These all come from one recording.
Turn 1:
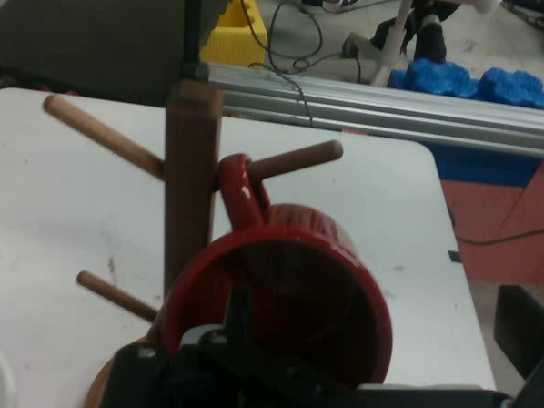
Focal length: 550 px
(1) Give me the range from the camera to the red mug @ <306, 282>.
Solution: Approximately 10.7 inches.
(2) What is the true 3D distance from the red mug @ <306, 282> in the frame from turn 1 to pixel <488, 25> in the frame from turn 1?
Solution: About 105.0 inches.
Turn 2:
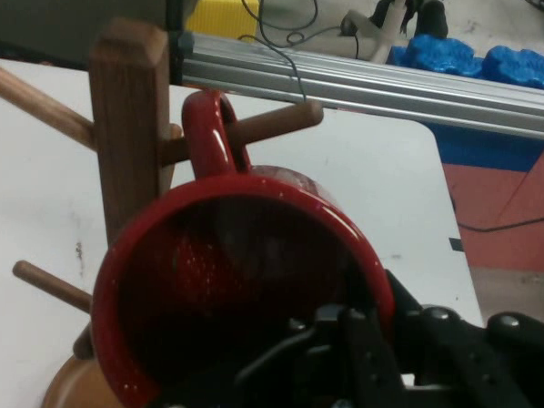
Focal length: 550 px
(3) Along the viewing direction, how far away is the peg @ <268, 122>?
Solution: It's roughly 7.3 inches from the lens.
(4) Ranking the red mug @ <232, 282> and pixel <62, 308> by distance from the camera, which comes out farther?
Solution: Looks like pixel <62, 308>.
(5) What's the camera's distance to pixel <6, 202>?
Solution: About 20.9 inches from the camera.
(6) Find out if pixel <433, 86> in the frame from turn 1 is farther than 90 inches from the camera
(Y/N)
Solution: N
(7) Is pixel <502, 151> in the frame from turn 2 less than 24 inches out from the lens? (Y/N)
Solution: N
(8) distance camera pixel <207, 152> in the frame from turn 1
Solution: The depth is 9.2 inches.
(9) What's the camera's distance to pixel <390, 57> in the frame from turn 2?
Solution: Pixel <390, 57> in the frame from turn 2 sits about 41.4 inches away.
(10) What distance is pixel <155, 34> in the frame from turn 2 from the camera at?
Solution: Approximately 6.8 inches.
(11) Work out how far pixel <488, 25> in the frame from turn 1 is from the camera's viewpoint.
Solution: I'd say 101.8 inches.
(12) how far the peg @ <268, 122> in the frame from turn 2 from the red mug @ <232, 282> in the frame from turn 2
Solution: 2.5 inches
